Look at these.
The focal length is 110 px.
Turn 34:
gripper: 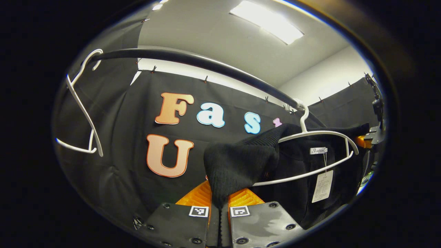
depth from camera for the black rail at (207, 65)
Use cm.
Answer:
Looks like 13.2 centimetres.
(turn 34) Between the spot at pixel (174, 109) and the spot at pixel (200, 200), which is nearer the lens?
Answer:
Pretty sure it's the spot at pixel (200, 200).
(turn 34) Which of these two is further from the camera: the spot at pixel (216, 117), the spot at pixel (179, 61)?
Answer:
My answer is the spot at pixel (216, 117).
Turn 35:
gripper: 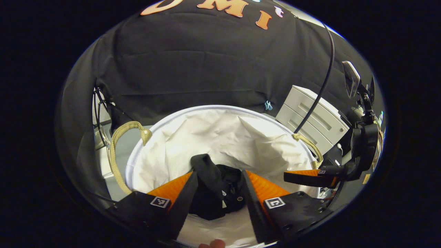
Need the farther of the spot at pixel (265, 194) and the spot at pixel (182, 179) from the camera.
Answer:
The spot at pixel (182, 179) is further.
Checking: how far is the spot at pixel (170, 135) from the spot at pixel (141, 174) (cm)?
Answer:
My estimate is 12.2 centimetres.
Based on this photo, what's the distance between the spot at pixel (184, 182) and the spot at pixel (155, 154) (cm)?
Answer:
Approximately 9.3 centimetres.
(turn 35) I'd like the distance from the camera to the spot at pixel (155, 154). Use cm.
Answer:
Maybe 16.7 centimetres.
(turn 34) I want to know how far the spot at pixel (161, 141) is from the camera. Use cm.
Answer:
Somewhere near 61.8 centimetres.
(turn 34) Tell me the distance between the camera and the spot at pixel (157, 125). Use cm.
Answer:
Its depth is about 64.6 centimetres.
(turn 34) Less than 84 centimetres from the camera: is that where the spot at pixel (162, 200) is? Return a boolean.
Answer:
True
